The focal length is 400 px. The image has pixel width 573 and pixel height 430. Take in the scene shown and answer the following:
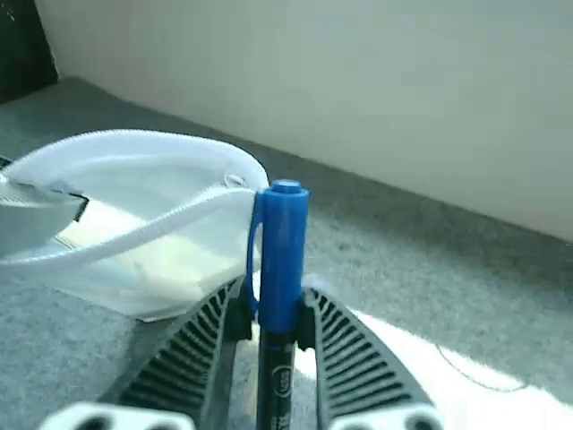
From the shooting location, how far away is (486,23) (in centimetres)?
37.9

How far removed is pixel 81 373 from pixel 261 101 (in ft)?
1.239

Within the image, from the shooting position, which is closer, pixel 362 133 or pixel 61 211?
pixel 61 211

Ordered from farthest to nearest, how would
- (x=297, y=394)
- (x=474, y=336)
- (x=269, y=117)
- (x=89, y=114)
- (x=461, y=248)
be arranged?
(x=89, y=114) → (x=269, y=117) → (x=461, y=248) → (x=474, y=336) → (x=297, y=394)

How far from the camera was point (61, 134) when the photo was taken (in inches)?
22.21

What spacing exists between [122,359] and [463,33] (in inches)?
16.51

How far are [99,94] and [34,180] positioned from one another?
57.0 centimetres

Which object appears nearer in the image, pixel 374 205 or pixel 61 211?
pixel 61 211

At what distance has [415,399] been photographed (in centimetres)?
8.1

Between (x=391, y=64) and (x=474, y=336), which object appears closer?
(x=474, y=336)

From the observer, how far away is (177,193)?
0.196m

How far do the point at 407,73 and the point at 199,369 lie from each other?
417 mm

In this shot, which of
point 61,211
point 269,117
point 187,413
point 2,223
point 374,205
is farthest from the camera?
point 269,117

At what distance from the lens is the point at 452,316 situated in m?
0.361

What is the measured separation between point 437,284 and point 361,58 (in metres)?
0.256

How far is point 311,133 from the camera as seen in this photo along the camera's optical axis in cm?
53.0

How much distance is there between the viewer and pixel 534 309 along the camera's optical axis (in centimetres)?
37.2

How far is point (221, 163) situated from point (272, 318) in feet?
0.278

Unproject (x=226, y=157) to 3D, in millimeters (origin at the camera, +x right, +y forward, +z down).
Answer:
(-32, 179, -26)

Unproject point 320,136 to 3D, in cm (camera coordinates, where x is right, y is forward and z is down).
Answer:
(3.0, 52.7, -10.3)

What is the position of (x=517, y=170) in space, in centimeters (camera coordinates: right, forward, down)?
(23.7, 43.7, -4.8)

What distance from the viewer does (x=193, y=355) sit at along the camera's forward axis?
9.4cm

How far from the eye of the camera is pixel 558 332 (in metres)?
0.353
